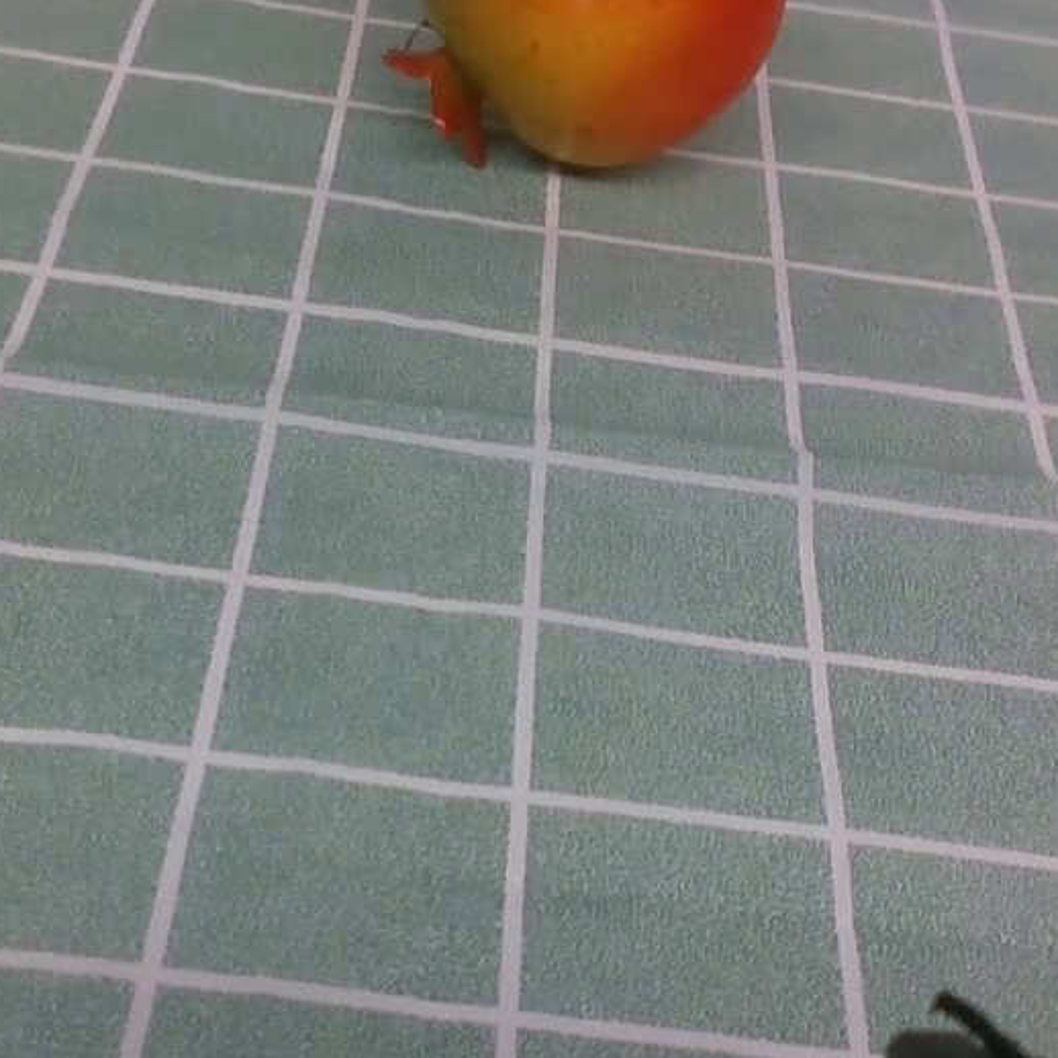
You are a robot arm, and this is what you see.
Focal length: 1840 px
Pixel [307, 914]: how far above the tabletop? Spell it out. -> zero centimetres
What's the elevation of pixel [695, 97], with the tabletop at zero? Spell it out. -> three centimetres
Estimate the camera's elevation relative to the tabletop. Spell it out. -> twenty-one centimetres
